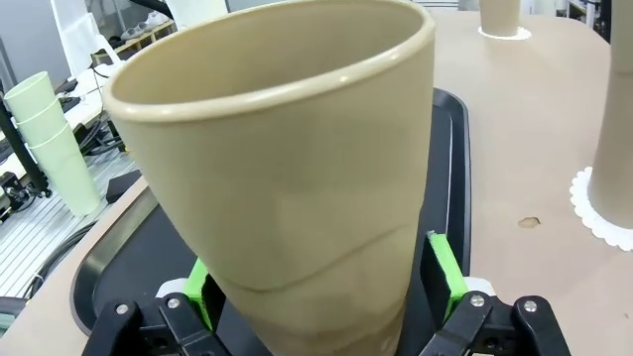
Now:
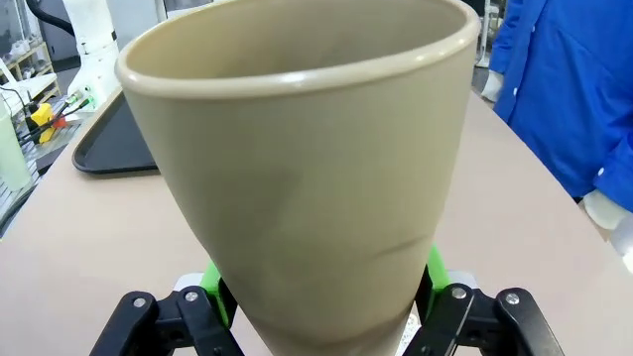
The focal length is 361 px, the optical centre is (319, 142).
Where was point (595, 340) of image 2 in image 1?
out of view
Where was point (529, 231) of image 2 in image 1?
out of view
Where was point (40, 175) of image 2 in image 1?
[110, 203]
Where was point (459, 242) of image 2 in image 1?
out of view
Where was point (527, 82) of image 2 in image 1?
out of view
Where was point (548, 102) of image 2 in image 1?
out of view
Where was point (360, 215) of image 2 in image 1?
moved
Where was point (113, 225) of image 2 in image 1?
out of view
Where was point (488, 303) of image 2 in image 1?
on the gripper
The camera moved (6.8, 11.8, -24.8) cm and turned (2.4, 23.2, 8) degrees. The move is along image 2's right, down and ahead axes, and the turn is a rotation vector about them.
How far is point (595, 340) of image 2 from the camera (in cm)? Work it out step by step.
Same point in image 1: out of view, so can't triangulate
Depth ≈ 16.2 cm
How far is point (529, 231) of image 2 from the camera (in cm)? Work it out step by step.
Same point in image 1: out of view, so can't triangulate
Depth ≈ 25.7 cm
